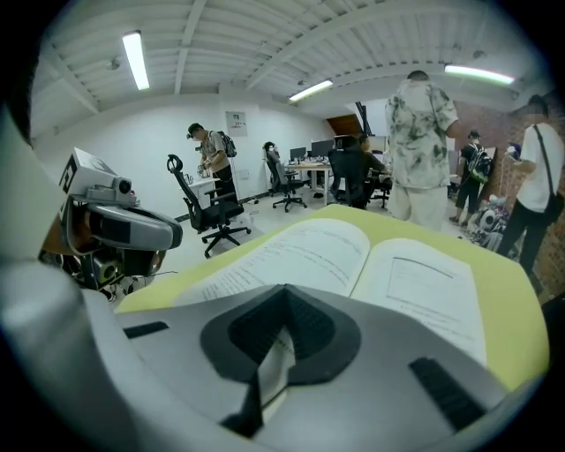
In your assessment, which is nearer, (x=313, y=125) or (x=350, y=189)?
(x=350, y=189)

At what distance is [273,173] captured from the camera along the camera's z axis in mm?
2379

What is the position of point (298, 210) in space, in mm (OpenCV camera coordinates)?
(289, -244, 2491)

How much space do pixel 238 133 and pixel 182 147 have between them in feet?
4.238

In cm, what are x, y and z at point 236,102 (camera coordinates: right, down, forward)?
(-109.7, -280.2, 237.5)

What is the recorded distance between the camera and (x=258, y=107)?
2.739m

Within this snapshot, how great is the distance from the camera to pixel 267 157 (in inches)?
88.57

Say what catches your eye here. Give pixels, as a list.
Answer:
- open pages [353,257]

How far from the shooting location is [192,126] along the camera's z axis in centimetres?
143.6

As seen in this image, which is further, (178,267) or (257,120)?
(257,120)

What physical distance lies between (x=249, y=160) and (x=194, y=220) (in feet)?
7.895

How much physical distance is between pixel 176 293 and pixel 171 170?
4.597 ft

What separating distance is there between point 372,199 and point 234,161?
3219 mm

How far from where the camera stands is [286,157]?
149.55 inches

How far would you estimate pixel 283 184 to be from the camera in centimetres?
231.5

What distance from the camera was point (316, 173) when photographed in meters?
3.753

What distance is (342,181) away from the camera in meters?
1.576

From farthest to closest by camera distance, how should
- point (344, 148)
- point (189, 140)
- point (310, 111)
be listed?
1. point (310, 111)
2. point (189, 140)
3. point (344, 148)
